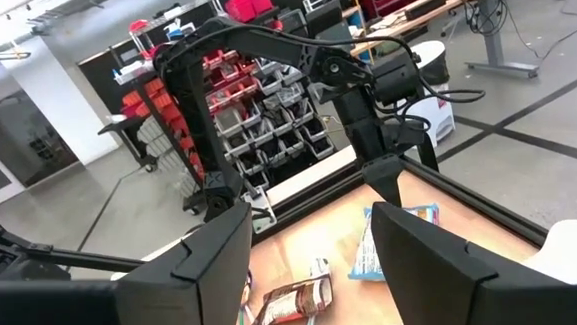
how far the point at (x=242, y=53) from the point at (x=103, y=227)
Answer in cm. 366.3 cm
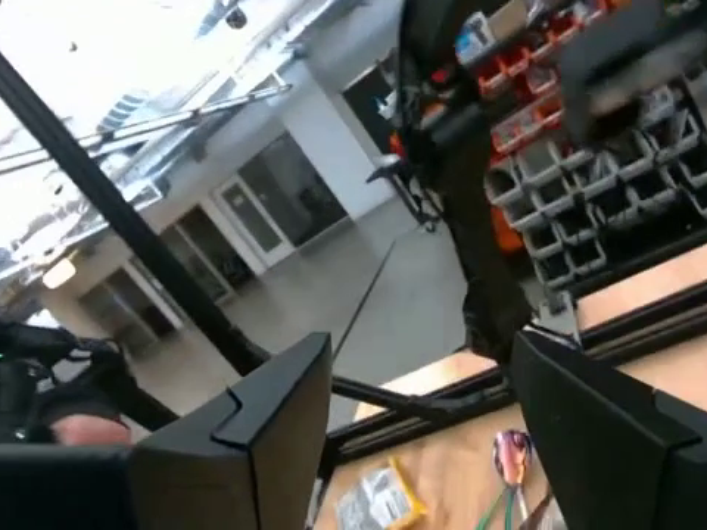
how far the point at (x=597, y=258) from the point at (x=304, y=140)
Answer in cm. 419.8 cm
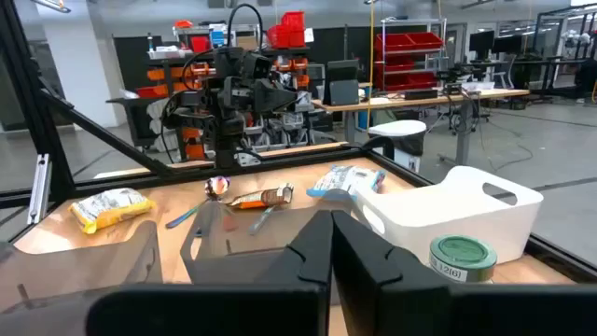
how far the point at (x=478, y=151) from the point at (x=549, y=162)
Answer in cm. 68.4 cm
